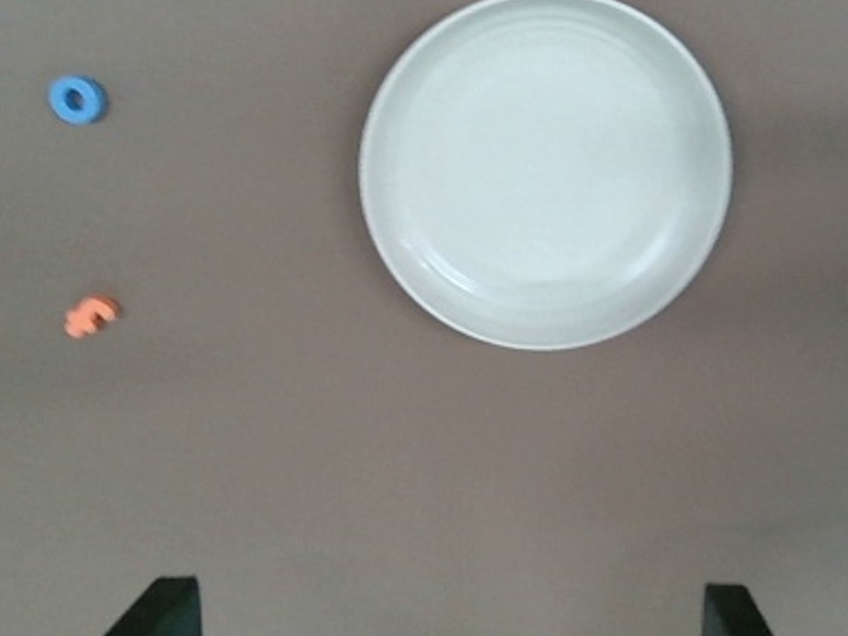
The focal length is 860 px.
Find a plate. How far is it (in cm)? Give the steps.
Pixel: (546, 153)
Edge pixels: (361, 168), (729, 168)
Span in the image = 729 - 361 = 368 px
Physical span ≈ 19.7 cm
Depth = focal length × physical span / span in the image = 860 × 19.7 / 368 = 46.0 cm
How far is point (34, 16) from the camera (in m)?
0.441
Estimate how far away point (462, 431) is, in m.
0.540
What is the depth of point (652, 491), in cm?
56.1
